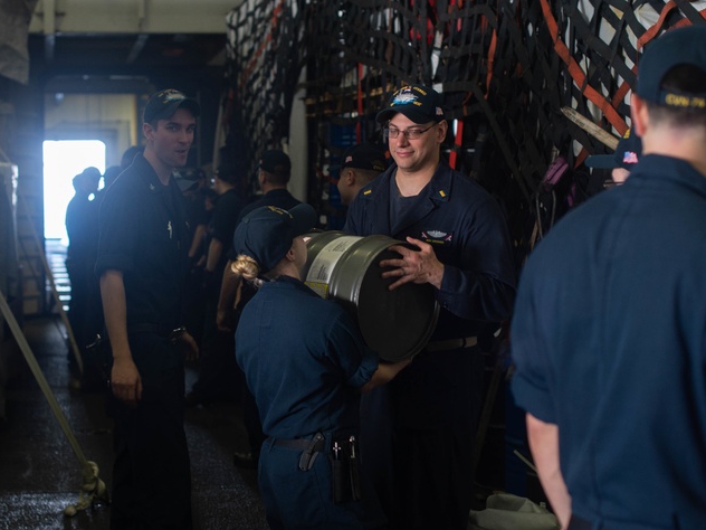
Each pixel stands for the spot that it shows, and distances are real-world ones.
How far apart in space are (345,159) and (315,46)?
93.5 inches

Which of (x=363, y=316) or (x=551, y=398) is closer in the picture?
(x=551, y=398)

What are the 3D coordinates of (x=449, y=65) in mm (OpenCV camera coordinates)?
(490, -1014, 5361)

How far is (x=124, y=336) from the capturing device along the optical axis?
403 cm

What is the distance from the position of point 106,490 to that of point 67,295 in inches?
394

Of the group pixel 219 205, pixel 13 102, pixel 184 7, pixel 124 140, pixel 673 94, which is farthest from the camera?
pixel 124 140

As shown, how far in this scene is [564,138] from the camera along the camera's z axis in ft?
15.2

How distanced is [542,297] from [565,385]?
0.17 meters

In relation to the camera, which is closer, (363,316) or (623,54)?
(363,316)

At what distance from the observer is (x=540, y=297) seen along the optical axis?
6.76 ft

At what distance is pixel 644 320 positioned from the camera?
1.87 meters

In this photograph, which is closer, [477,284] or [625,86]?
[477,284]

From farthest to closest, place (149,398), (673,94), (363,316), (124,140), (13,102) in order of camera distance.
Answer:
1. (124,140)
2. (13,102)
3. (149,398)
4. (363,316)
5. (673,94)

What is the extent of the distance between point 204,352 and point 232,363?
0.26m

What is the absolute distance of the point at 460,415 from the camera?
3.75 metres

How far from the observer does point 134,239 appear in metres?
4.13

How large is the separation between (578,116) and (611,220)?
105 inches

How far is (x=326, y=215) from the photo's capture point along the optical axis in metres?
7.64

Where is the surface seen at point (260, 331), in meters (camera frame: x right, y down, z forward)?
(-0.29, 0.21, 3.29)

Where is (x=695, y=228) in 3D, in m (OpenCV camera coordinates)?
(0.59, -0.06, 1.84)

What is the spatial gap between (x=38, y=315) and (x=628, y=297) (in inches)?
545

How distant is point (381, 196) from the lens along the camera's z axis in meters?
4.07

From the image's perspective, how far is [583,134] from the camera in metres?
4.53
